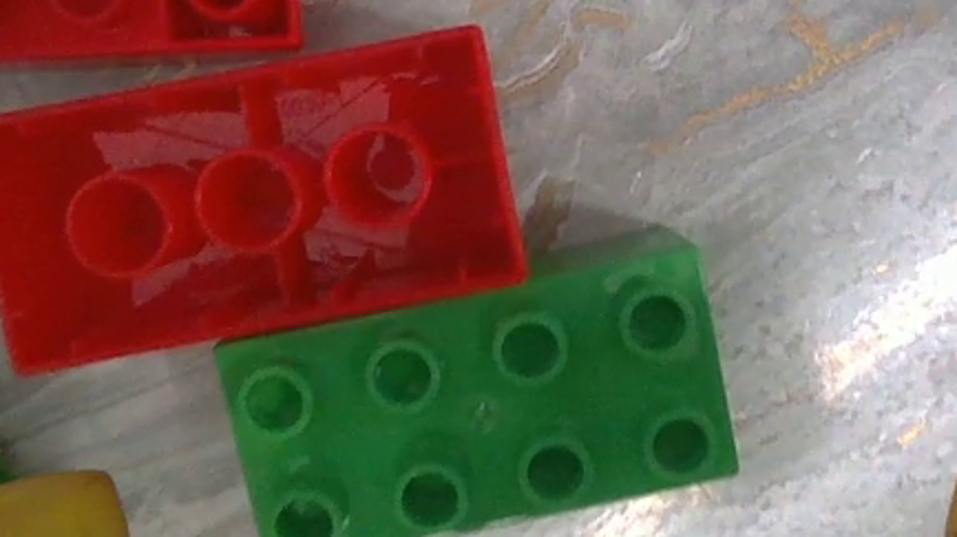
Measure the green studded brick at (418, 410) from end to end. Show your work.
True size ≈ 6.3 cm
Edge pixels: (236, 450), (718, 345)
Size in pixels = √((718 - 236)² + (450 - 345)²) = 493 px
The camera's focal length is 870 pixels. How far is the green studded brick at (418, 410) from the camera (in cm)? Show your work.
Depth = focal length × true size / size in pixels = 870 × 6.3 / 493 = 11.1 cm
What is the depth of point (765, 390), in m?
0.132
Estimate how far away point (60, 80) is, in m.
0.125
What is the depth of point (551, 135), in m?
0.128
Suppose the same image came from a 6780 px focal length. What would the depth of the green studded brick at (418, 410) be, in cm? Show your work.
Depth = focal length × true size / size in pixels = 6780 × 6.3 / 493 = 86.6 cm
